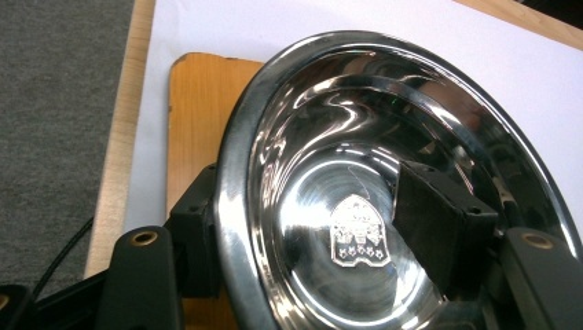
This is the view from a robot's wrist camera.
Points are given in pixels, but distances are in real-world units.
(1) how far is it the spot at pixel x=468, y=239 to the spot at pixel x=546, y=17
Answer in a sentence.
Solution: The direct distance between the spot at pixel x=468, y=239 and the spot at pixel x=546, y=17 works out to 504 mm.
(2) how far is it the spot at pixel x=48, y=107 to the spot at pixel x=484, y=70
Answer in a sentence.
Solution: The direct distance between the spot at pixel x=48, y=107 and the spot at pixel x=484, y=70 works out to 907 mm.
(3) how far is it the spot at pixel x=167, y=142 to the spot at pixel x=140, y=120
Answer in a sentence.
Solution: The direct distance between the spot at pixel x=167, y=142 and the spot at pixel x=140, y=120 works out to 14 mm.
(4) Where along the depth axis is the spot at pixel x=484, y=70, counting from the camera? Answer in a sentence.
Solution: The distance from the camera to the spot at pixel x=484, y=70 is 242 mm.
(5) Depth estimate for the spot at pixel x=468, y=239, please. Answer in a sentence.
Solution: Relative to the camera, the spot at pixel x=468, y=239 sits at a depth of 70 mm.
